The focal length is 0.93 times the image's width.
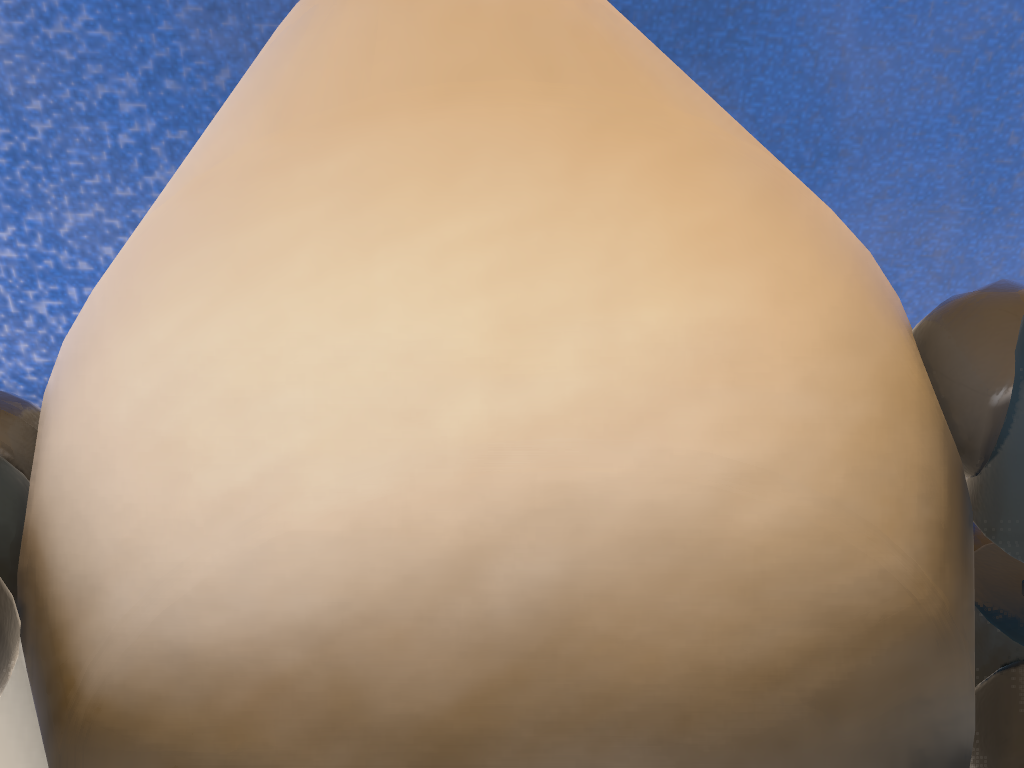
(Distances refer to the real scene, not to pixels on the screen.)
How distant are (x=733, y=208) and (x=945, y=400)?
0.031 m

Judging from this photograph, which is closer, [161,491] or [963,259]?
[161,491]

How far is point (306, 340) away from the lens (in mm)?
73

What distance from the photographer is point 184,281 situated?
0.083 m

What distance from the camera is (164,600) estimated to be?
0.069 m

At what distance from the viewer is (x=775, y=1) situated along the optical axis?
32.1 centimetres

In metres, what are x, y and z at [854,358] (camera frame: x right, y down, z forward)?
(0.029, -0.002, 0.081)

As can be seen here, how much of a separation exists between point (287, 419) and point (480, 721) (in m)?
0.026

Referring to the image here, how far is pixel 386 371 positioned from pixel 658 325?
21mm

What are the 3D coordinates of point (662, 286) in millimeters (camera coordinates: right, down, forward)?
(12, -8, 75)

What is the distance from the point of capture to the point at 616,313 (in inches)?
2.86

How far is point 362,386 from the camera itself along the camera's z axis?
7.0 cm

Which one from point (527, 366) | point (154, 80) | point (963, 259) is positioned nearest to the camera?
point (527, 366)

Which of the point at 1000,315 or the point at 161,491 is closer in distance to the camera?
the point at 161,491

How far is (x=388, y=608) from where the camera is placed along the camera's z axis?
0.223 ft

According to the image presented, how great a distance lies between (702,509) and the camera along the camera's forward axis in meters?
0.068

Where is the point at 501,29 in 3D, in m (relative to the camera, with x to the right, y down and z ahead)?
(-0.001, -0.045, 0.120)

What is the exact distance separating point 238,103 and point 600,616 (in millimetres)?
93

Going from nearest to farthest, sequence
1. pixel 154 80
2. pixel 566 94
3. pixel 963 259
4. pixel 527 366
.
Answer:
pixel 527 366 < pixel 566 94 < pixel 154 80 < pixel 963 259

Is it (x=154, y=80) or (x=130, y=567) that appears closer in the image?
(x=130, y=567)

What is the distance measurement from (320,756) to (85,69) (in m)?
0.326

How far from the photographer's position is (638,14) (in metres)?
0.324

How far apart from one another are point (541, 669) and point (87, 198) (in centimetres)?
34.3
